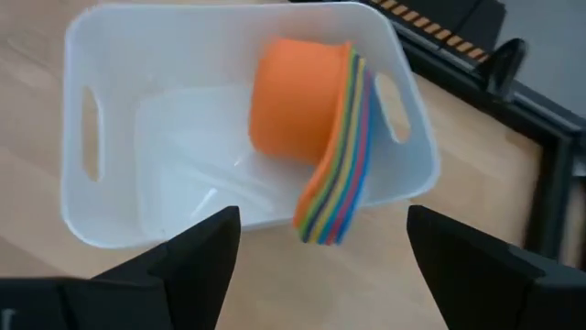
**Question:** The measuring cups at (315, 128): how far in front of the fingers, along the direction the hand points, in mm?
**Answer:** 78 mm

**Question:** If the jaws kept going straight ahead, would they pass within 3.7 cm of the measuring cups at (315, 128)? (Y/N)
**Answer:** Y

